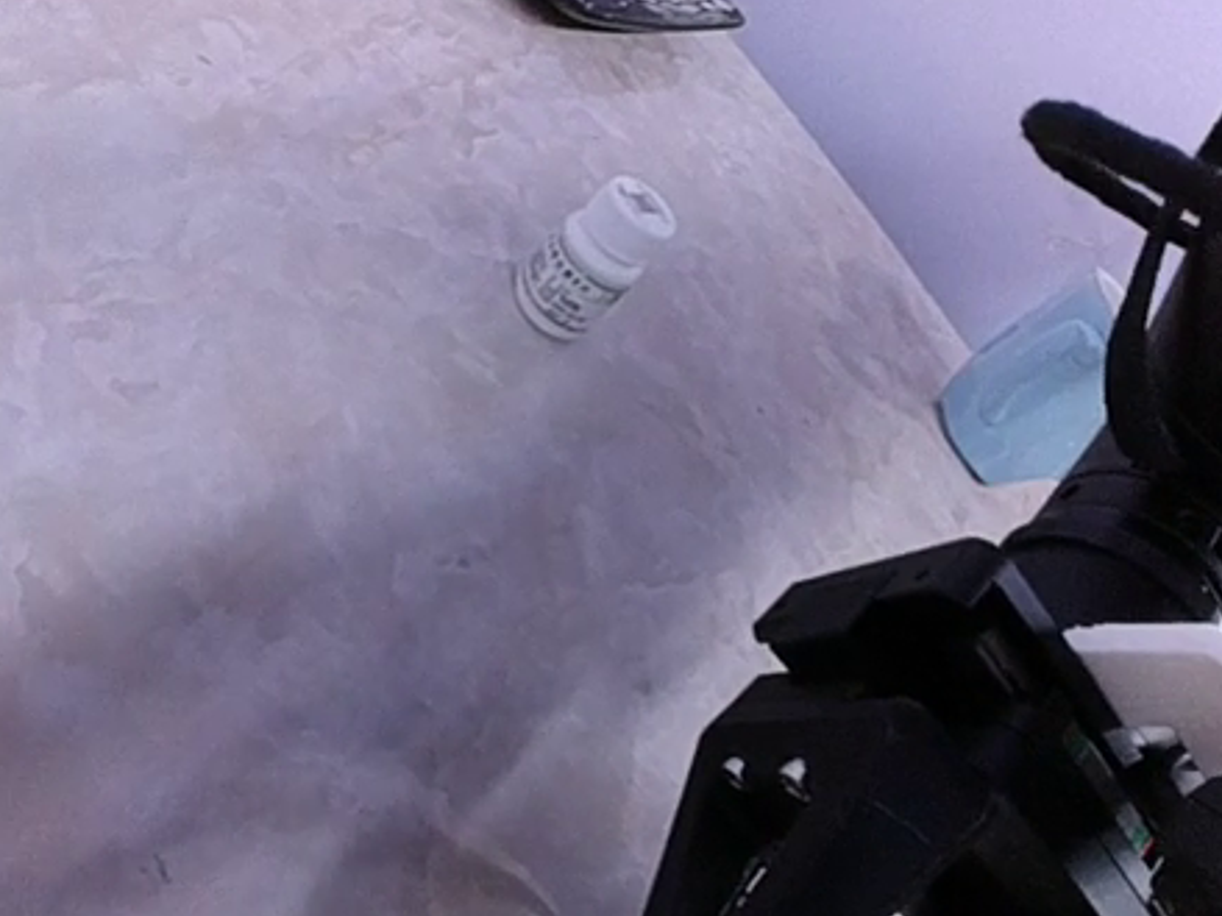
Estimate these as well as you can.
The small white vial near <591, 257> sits 28.2cm from the camera.
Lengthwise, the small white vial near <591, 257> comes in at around 5.6cm.
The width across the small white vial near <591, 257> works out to 2.7cm.
